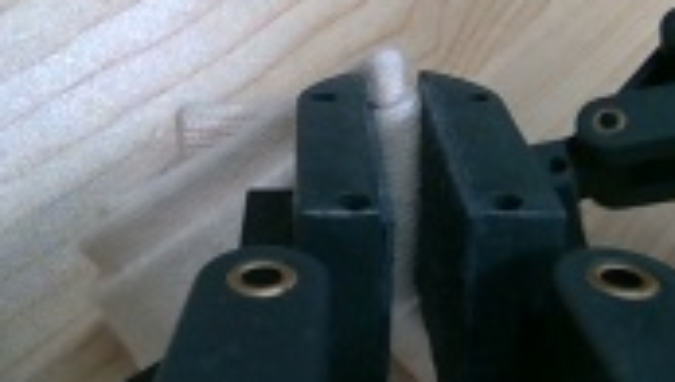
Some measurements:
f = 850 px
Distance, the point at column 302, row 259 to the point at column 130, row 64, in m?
around 0.096 meters
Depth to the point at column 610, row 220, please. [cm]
around 19.3 centimeters
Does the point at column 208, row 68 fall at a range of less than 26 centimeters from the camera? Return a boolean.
true
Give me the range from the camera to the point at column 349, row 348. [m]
around 0.081 meters
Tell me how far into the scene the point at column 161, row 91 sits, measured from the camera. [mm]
around 159 millimeters
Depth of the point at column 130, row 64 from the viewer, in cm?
around 15.8 centimeters
